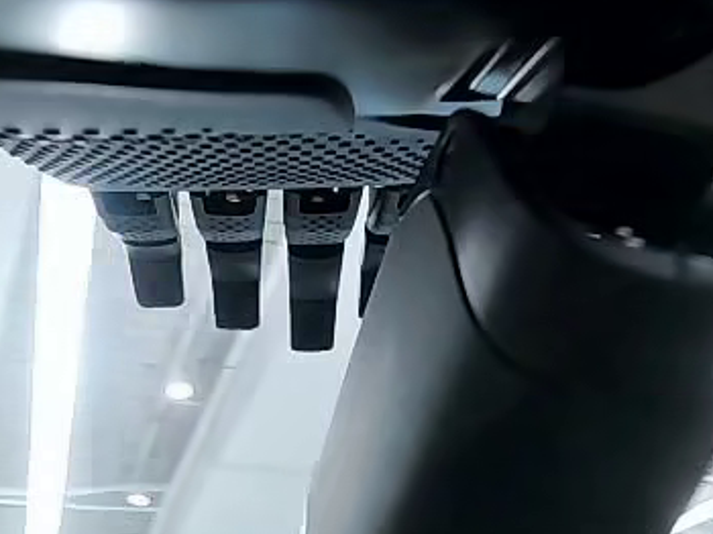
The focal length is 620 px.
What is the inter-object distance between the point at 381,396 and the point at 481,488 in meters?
0.01

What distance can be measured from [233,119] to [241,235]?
0.09 metres

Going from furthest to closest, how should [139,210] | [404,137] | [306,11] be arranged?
[139,210] → [404,137] → [306,11]

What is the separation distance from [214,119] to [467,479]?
0.143 ft

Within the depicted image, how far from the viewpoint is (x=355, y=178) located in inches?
3.64

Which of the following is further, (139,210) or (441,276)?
(139,210)

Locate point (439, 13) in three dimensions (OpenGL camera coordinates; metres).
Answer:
(0.006, 0.020, -0.051)

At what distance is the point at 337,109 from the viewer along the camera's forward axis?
61 mm

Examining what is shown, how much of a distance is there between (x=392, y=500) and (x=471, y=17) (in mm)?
44

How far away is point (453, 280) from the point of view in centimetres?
5.7

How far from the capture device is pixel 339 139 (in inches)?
2.78

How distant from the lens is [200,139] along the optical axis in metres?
0.07

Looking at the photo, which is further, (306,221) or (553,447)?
(306,221)

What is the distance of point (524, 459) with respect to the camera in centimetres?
5.8

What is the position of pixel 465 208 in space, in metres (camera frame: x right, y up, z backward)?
(0.010, 0.005, -0.058)

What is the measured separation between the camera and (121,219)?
131 mm

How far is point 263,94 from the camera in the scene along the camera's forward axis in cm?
5.8

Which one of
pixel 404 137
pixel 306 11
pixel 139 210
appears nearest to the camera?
pixel 306 11

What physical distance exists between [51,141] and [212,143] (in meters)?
0.02

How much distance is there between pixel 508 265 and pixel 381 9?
2.3 cm

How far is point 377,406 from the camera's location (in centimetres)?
6.4

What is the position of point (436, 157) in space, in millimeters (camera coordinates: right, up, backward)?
(8, 11, -65)

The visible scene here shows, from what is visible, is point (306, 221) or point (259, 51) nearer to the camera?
point (259, 51)
